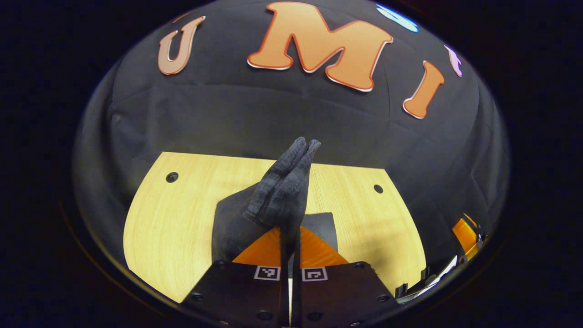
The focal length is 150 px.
Q: Do you think point column 365, row 131 or point column 272, row 60 is closer to the camera?
A: point column 272, row 60
Q: Is point column 364, row 217 less than 0.3 m away from where the picture was taken?
A: No
Q: Of the two, point column 398, row 243 and point column 329, row 261, which one is farther back?
A: My answer is point column 398, row 243.
Q: i need the depth for point column 292, row 135
A: It's roughly 0.511 m from the lens.
